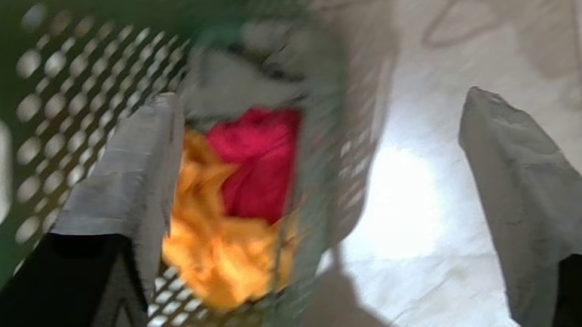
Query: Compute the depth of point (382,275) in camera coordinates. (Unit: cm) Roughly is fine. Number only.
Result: 67
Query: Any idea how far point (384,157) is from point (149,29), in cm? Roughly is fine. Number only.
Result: 34
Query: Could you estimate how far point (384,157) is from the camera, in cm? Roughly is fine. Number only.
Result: 64
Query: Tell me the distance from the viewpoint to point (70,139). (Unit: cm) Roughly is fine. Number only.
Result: 50
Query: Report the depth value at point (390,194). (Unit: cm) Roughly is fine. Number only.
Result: 65
